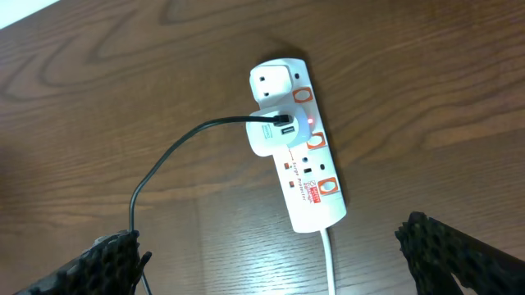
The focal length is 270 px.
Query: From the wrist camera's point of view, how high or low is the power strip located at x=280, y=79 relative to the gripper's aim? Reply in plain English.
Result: Go 0.5 inches up.
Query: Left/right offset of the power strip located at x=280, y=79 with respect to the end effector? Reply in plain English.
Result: Close to 0.8 inches right.
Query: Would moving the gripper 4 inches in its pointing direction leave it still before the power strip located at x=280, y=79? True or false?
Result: True.
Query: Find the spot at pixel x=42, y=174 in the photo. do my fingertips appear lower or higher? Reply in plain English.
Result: In the photo, the fingertips appear lower than the spot at pixel x=42, y=174.
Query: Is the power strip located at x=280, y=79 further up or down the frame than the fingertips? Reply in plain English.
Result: The power strip located at x=280, y=79 is further up in the frame.
